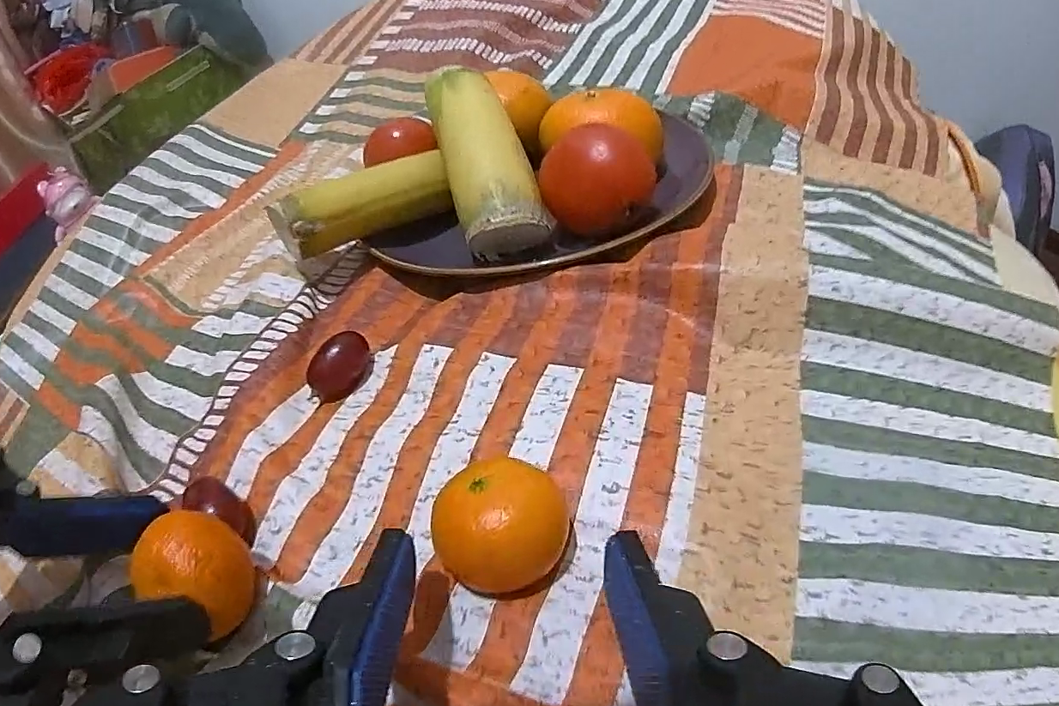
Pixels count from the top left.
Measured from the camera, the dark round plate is 24.7 cm away.
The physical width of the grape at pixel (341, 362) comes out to 2.7 cm.
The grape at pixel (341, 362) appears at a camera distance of 18.9 cm.
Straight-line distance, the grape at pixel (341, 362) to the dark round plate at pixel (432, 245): 8.9 cm.
